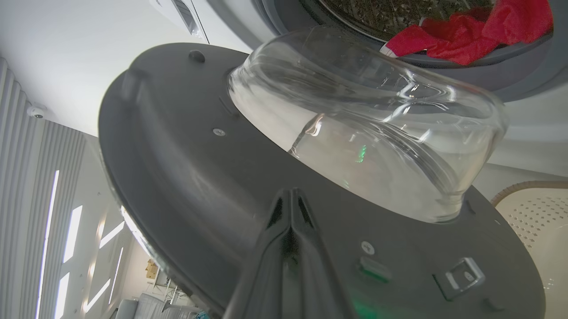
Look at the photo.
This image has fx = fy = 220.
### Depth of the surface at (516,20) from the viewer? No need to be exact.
23cm

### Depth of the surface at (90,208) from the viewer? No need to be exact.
254cm

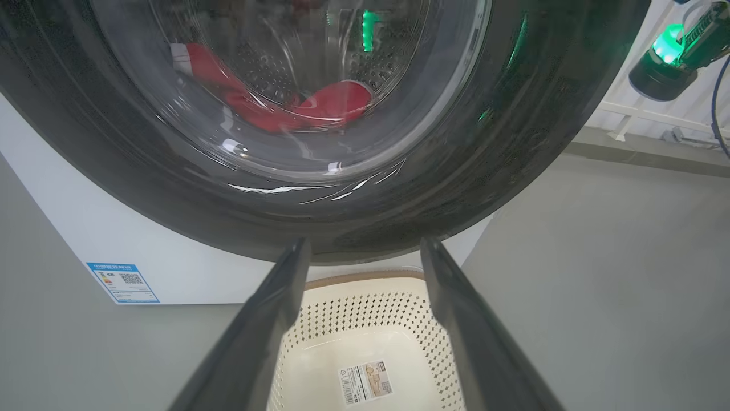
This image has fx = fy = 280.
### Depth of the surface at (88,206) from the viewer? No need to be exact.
31cm

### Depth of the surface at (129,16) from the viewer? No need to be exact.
22cm

